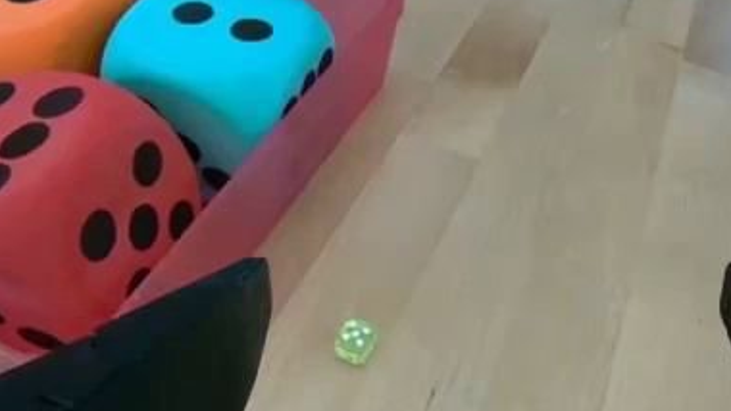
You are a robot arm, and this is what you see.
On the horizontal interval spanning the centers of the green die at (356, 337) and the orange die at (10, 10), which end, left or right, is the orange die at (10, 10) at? left
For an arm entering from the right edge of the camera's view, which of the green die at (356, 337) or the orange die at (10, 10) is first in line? the green die
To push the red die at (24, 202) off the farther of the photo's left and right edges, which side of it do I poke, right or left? left
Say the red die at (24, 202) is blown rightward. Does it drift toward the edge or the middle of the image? the middle
